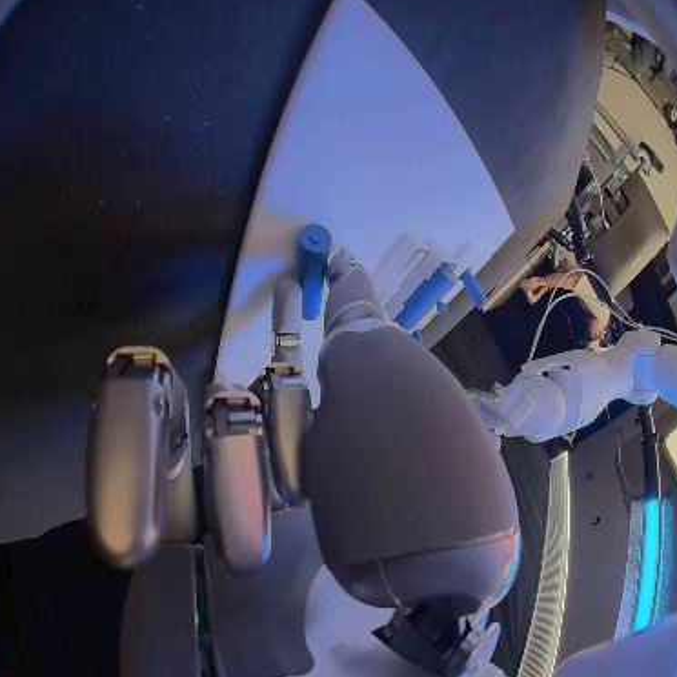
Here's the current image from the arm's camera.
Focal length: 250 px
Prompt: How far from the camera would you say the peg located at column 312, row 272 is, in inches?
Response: about 4.5 in

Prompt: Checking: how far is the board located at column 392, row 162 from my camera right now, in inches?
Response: about 4.1 in

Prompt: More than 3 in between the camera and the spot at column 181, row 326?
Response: yes

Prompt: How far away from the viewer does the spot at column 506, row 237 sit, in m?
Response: about 0.311 m

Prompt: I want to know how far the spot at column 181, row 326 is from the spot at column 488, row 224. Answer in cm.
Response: about 28.6 cm

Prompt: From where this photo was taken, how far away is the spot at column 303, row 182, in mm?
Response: about 89 mm

